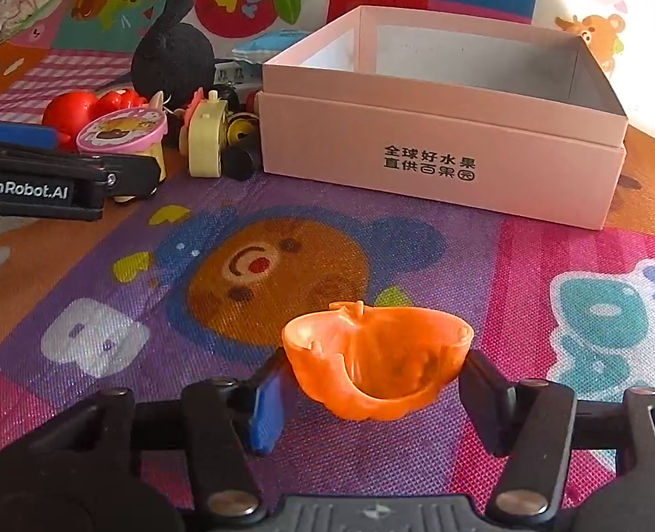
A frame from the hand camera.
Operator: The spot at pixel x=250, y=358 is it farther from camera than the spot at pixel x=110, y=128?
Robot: no
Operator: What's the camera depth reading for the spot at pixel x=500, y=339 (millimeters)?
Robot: 191
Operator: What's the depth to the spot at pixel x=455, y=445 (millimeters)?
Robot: 156
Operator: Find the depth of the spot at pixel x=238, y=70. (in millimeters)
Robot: 364
